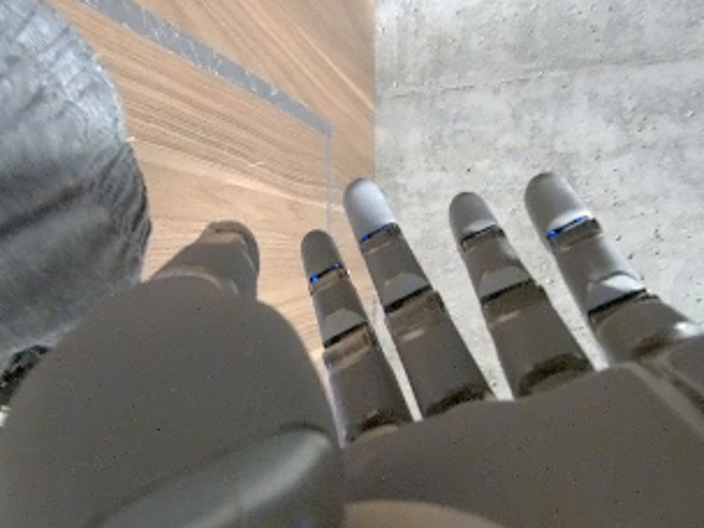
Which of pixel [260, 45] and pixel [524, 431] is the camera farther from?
pixel [260, 45]
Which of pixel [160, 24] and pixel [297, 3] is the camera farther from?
pixel [297, 3]
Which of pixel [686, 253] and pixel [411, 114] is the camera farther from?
pixel [411, 114]
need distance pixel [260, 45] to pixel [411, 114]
about 47.0 cm
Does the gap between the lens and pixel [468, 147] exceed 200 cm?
no
